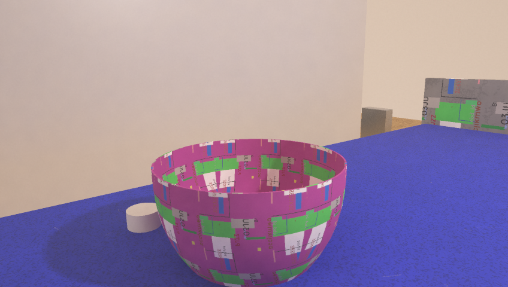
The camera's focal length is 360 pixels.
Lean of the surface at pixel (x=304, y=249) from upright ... 18 degrees
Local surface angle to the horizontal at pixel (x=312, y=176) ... 82 degrees
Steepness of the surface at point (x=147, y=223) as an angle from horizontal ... 90 degrees
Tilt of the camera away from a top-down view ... 77 degrees
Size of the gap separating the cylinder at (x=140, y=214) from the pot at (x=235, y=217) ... 4 cm
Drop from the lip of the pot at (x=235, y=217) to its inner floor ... 9 cm
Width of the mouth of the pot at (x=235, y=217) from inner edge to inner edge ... 19 cm
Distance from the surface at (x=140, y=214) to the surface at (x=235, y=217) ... 19 cm
